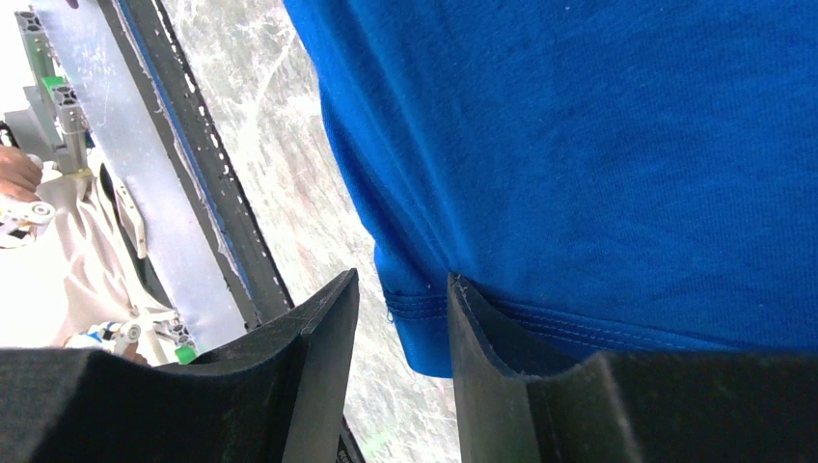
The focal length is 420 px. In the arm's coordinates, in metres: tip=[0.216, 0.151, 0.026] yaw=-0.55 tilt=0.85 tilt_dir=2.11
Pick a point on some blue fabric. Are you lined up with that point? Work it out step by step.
Blue fabric: at (575, 137)
Where the gripper would land if lowered straight down: (400, 282)
Error right in the picture ≈ 0.049 m
Error up in the picture ≈ 0.061 m
Picture right, in the arm's axes = (cos(yaw), sin(yaw)) = (cos(-0.55), sin(-0.55)) = (0.853, -0.523)
Picture up, in the arm's axes = (-sin(yaw), cos(yaw)) = (0.523, 0.853)
Move = error right × picture right + error up × picture up = 0.049 × (0.853, -0.523) + 0.061 × (0.523, 0.853) = (0.074, 0.026) m
New position = tip + move = (0.216, 0.151) + (0.074, 0.026) = (0.290, 0.177) m
Distance to move = √(0.074² + 0.026²) = 0.078 m
Lined up (within 0.02 m)? 0.078 ≥ 0.02, so no
